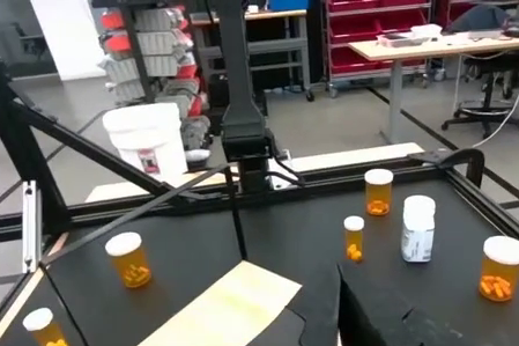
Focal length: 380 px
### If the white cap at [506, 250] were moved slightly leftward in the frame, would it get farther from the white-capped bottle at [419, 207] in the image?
no

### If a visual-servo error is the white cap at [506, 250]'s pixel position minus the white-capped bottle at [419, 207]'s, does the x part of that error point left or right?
right

